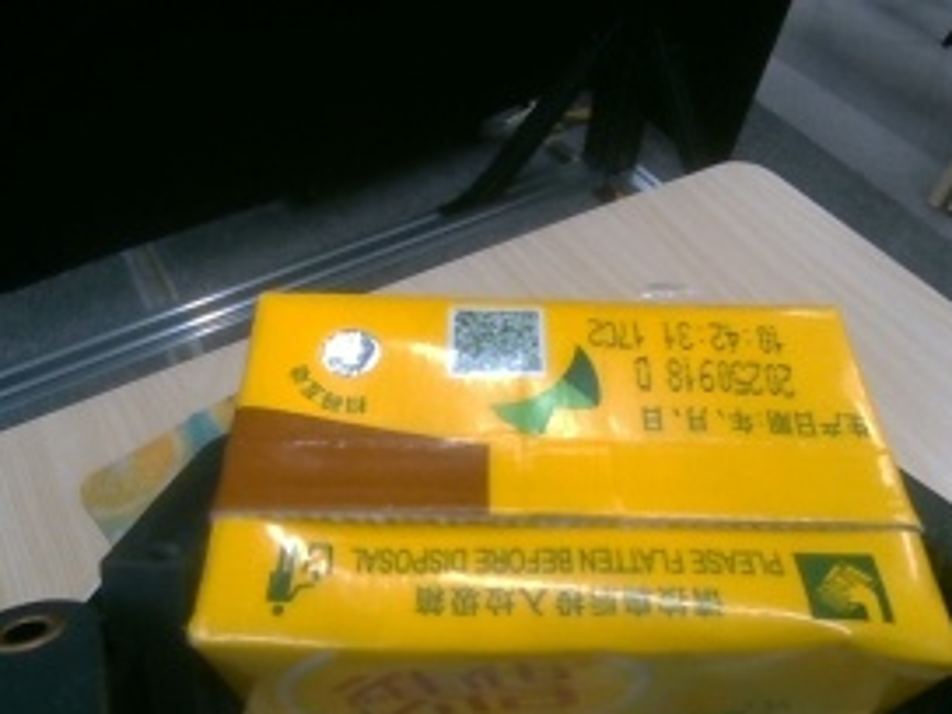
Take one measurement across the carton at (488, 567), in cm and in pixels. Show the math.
True span ≈ 6.3 cm
Edges: (209, 560), (930, 579)
Apparent span = √((930 - 209)² + (579 - 560)²) = 721 px
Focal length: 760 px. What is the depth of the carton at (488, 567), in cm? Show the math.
Depth = focal length · true span / apparent span = 760 · 6.3 / 721 = 6.6 cm
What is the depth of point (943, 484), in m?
0.329
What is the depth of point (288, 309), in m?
0.080
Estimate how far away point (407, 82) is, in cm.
113.8
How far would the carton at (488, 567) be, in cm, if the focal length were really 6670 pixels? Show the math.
Depth = focal length · true span / apparent span = 6670 · 6.3 / 721 = 58.3 cm
